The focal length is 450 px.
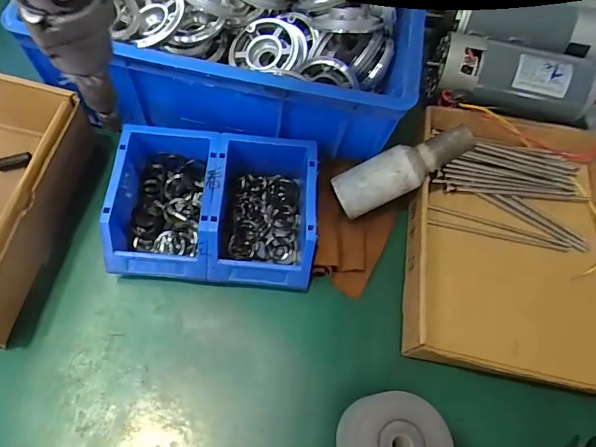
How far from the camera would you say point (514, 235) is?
1.767ft

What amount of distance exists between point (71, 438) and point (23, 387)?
7.1 cm

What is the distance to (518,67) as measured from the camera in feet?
1.777

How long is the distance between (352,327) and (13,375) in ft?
1.147

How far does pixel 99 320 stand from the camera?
0.454 metres

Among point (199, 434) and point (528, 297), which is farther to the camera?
point (528, 297)

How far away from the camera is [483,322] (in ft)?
1.896

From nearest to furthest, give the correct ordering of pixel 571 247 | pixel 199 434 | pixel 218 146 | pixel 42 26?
pixel 42 26, pixel 199 434, pixel 218 146, pixel 571 247

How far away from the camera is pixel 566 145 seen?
0.574 meters

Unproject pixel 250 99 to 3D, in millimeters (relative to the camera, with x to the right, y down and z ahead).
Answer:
(-54, -140, 504)

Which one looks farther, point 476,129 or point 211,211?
point 476,129

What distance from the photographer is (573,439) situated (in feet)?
1.484

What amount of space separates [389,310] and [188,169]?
0.922 ft

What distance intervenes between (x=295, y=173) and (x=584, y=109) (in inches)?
13.64

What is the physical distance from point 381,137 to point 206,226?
0.209 m

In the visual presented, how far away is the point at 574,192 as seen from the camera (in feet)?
1.872

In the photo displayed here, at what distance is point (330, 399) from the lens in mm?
464

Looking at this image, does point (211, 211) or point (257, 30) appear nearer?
point (211, 211)

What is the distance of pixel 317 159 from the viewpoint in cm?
48.2

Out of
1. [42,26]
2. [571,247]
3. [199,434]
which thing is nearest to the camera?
[42,26]

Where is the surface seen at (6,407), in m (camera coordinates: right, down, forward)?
(-0.283, 0.179, 0.414)

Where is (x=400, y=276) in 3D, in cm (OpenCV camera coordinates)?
(11.4, 5.9, 51.5)

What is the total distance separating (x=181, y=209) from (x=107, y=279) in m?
0.111
